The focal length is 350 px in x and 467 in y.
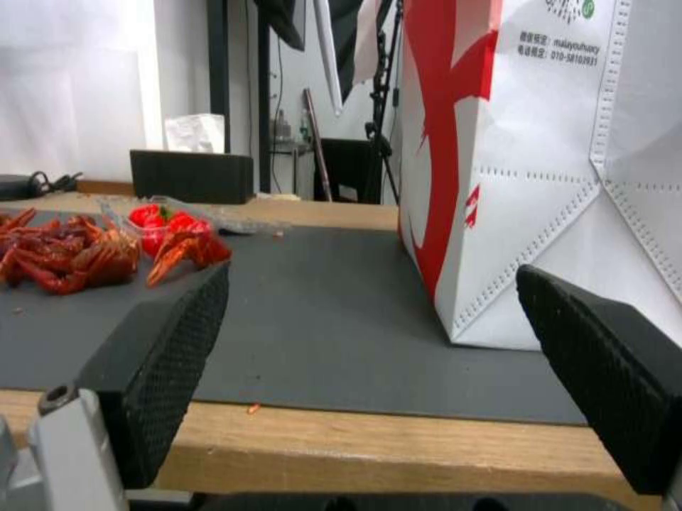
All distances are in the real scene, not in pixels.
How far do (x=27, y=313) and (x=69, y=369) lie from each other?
9.7 centimetres

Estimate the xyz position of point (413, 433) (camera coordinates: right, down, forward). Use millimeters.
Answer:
(38, 72, 180)

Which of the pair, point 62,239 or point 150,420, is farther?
point 62,239

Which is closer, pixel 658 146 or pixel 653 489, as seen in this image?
pixel 653 489

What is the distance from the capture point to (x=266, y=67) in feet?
4.125

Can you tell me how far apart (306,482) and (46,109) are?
100.5cm

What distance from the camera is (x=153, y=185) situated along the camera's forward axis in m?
0.731

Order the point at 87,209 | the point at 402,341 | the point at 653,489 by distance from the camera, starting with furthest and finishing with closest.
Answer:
the point at 87,209 > the point at 402,341 > the point at 653,489

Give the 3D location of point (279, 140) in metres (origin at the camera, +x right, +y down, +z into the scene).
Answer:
(-0.325, -0.447, 1.799)

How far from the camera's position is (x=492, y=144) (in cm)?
22.7

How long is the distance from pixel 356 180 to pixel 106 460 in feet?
8.608

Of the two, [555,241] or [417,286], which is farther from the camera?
[417,286]

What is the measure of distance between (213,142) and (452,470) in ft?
2.399

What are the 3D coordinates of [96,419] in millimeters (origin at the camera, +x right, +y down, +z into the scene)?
(-48, 25, 67)

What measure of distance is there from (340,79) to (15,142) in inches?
38.53

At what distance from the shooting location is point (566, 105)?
227mm

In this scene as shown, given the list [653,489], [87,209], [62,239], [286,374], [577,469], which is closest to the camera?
[653,489]

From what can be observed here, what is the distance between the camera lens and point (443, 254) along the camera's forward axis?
0.883ft

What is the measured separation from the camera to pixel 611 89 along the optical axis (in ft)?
0.745

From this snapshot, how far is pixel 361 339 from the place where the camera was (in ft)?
0.853

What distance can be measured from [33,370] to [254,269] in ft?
0.672

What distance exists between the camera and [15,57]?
793 mm

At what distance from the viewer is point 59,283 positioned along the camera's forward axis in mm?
300
